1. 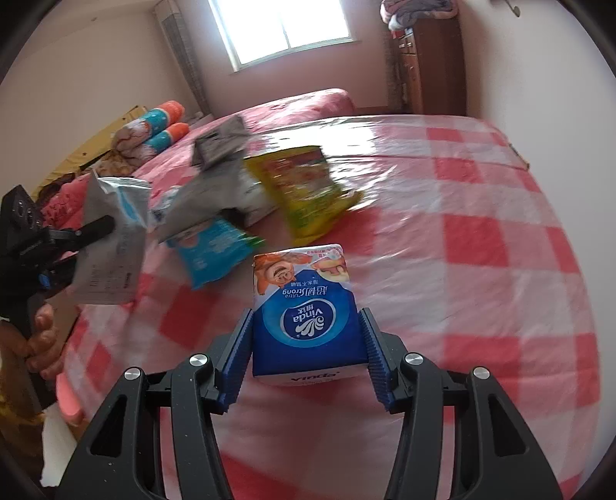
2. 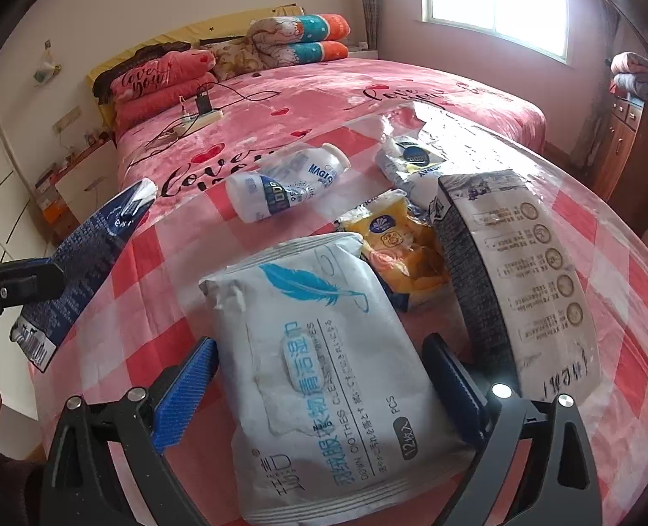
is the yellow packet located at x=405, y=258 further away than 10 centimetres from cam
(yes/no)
yes
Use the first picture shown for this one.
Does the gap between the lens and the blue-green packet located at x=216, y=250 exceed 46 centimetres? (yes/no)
no
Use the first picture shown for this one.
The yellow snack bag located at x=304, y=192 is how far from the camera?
20.8 centimetres
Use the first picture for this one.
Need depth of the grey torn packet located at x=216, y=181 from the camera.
21.1 centimetres
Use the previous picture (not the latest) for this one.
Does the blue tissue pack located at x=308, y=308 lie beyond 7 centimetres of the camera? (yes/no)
yes
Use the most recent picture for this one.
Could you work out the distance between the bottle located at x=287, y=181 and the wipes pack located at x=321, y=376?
13.6 centimetres
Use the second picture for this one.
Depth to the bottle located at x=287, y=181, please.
17.8 centimetres
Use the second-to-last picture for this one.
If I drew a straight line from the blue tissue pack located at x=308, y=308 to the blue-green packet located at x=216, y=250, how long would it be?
12.2 centimetres
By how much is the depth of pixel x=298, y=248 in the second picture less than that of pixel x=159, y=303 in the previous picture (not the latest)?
7.9 centimetres
